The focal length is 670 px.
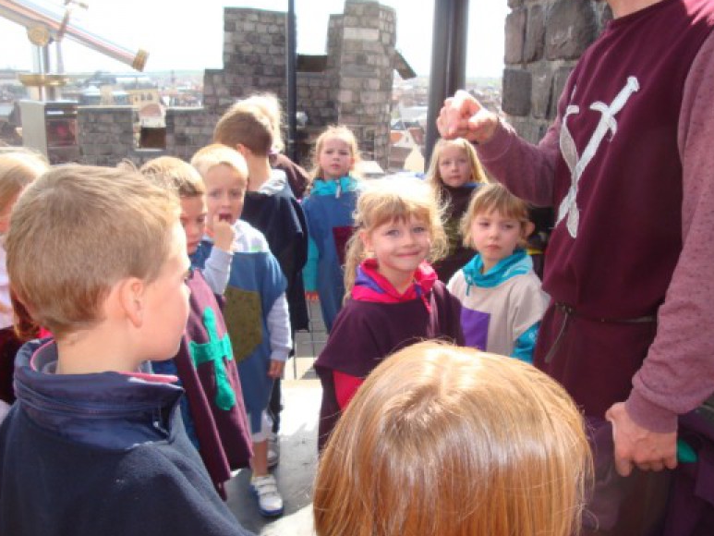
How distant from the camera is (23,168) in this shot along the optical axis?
2258 mm

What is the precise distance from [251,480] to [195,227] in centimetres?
125

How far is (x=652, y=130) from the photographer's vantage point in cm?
137

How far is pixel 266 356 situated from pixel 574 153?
1.70 metres

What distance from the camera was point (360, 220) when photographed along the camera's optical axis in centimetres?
253

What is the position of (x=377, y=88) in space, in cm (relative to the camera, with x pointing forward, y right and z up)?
(908, 28, 243)

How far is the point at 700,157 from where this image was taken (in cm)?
126

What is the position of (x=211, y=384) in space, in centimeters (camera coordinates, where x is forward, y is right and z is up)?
(211, -45, -37)

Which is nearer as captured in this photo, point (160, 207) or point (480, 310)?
point (160, 207)

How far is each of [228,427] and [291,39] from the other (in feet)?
21.5

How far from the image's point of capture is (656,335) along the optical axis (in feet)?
4.48

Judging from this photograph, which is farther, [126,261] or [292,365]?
[292,365]

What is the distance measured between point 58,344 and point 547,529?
921mm

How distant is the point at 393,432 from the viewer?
90 centimetres

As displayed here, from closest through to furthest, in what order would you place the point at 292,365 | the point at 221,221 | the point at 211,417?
1. the point at 211,417
2. the point at 221,221
3. the point at 292,365

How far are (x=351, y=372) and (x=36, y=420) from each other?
3.61ft

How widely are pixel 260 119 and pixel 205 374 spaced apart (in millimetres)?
1927

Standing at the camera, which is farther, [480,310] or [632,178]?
[480,310]

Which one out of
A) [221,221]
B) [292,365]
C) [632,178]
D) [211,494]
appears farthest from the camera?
[292,365]

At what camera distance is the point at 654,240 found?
4.65 feet

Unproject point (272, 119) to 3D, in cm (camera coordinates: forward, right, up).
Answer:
(410, -51, 90)

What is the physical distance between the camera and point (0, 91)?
148 feet

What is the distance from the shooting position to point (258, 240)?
2.86m
